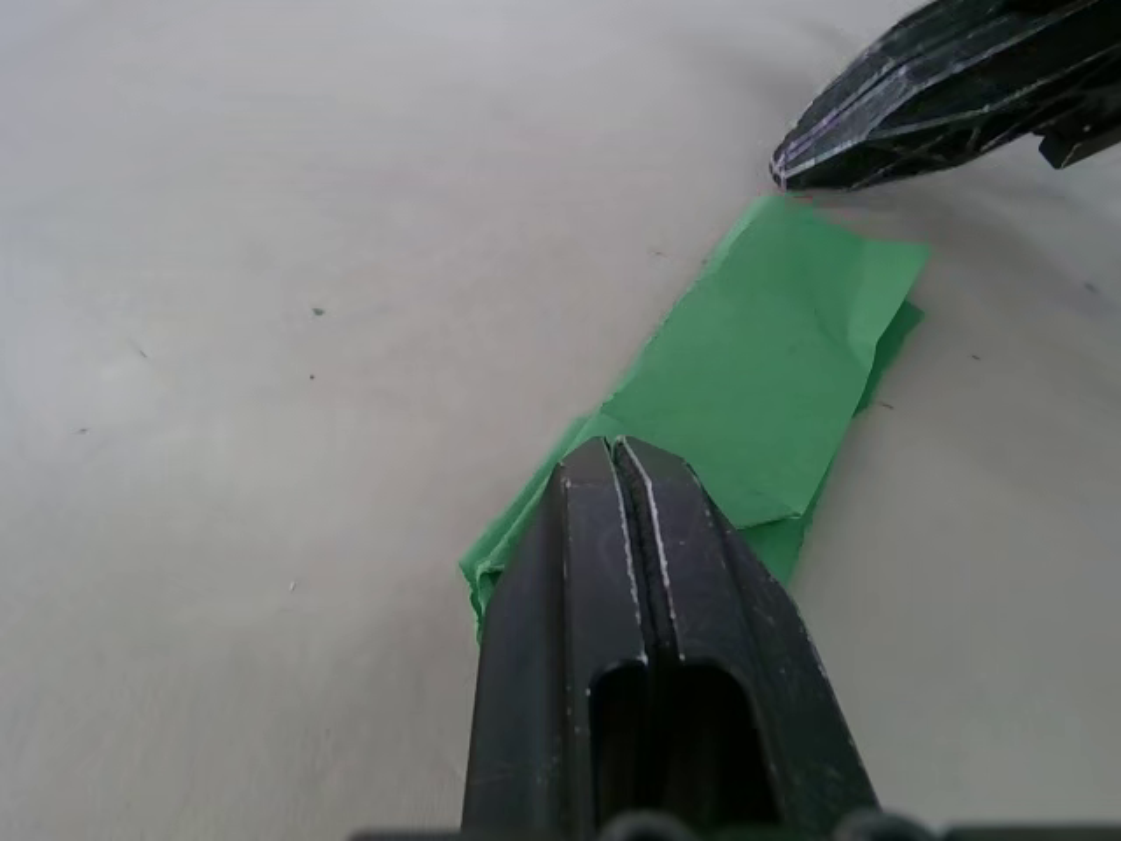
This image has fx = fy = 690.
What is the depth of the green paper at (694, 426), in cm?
11.5
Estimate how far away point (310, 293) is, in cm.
12.9
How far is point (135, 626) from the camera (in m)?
0.092
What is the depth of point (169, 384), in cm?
11.4
